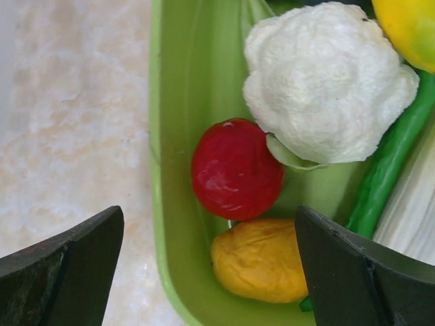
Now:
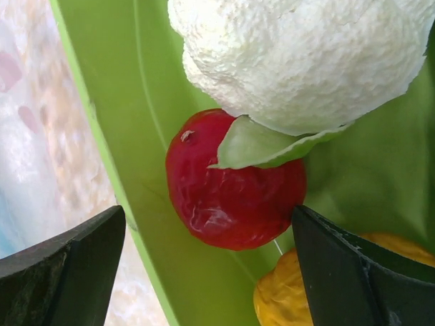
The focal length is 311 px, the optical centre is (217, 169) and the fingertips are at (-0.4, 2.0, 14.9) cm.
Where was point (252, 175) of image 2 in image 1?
[251, 169]
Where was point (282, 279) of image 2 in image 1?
[242, 241]
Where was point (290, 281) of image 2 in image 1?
[248, 242]
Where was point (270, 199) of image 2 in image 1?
[255, 189]
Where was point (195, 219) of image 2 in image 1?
[203, 179]
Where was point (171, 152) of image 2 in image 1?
[212, 130]
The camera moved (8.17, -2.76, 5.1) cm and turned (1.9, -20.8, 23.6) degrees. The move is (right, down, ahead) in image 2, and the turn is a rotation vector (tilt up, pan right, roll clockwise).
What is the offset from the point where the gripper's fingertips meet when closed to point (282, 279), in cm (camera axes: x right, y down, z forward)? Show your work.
Same point in image 1: (242, 241)
Lens distortion: small
With the camera's turn undone = (242, 241) rotated by (-1.9, 20.8, -23.6) degrees = (396, 218)
Parallax in x = 396 - 282 = 114 px
Pixels from centre = 396 - 217 = 179 px
Depth = (focal length * move right - pixels from centre * move ahead) / parallax = (311 * 8.17 - 179 * 5.1) / 114 = (2540.87 - 912.9) / 114 = 1627.97 / 114 = 14.3 cm
Right of the camera = (x - centre x) * depth / focal length = (282 - 217) * 14.3 / 311 = 3.0 cm
Down from the camera = (y - centre y) * depth / focal length = (279 - 169) * 14.3 / 311 = 5.1 cm
Offset = (right, down, depth) - fingertips = (3.0, 5.1, 14.3) - (-0.4, 2.0, 14.9) = (3.4, 3.1, -0.6) cm
Would the fingertips close on that exact spot? maybe
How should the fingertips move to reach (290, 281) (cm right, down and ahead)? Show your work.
Same point in image 1: (248, 242)
Lens distortion: small
With the camera's turn undone = (248, 242) rotated by (-1.9, 20.8, -23.6) degrees = (404, 217)
Parallax in x = 404 - 290 = 114 px
Pixels from centre = 404 - 217 = 187 px
Depth = (focal length * move right - pixels from centre * move ahead) / parallax = (311 * 8.17 - 187 * 5.1) / 114 = (2540.87 - 953.7) / 114 = 1587.17 / 114 = 13.9 cm
Right of the camera = (x - centre x) * depth / focal length = (290 - 217) * 13.9 / 311 = 3.3 cm
Down from the camera = (y - centre y) * depth / focal length = (281 - 169) * 13.9 / 311 = 5.0 cm
Offset = (right, down, depth) - fingertips = (3.3, 5.0, 13.9) - (-0.4, 2.0, 14.9) = (3.7, 3.0, -1.0) cm
Would the fingertips close on that exact spot? maybe
